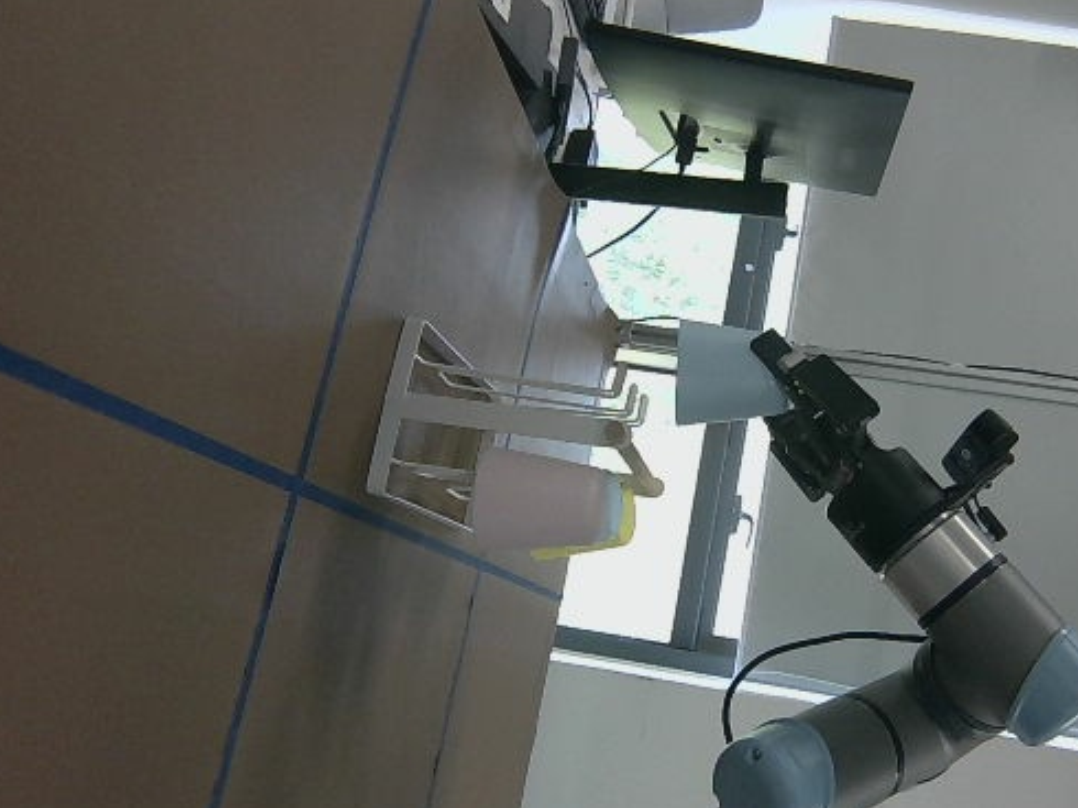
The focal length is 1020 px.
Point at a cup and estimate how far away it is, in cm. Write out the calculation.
Pixel: (724, 384)
Edges: (678, 373), (768, 373)
Apparent size = 768 - 678 = 90 px
Physical size ≈ 6.7 cm
Depth = focal length * physical size / apparent size = 1020 * 6.7 / 90 = 75.9 cm
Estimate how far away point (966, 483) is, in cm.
72.3
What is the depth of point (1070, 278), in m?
2.611
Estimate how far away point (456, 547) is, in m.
0.930
